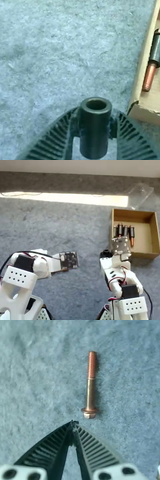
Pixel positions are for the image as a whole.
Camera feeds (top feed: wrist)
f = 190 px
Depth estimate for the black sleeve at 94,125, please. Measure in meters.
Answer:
Somewhere near 0.113 m.
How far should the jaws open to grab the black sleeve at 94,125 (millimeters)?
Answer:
Somewhere near 19 mm.
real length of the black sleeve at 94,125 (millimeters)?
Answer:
40 mm.
